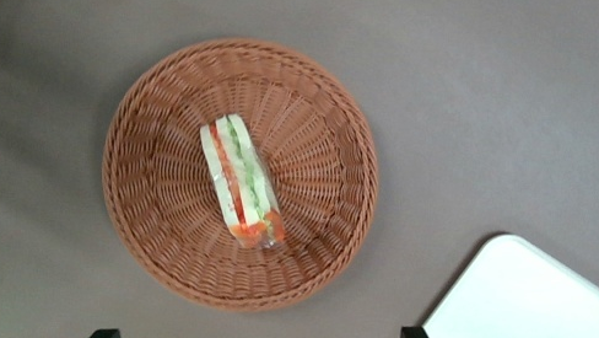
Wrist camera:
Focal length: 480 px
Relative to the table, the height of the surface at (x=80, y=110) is 0.000m.
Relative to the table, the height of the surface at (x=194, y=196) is 0.017m.
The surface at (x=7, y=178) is 0.000m above the table.
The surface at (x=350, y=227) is 0.045m above the table.
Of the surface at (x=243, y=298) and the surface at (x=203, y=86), the surface at (x=203, y=86) is lower.
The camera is 0.548m above the table.
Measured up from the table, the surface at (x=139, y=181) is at 0.029m.
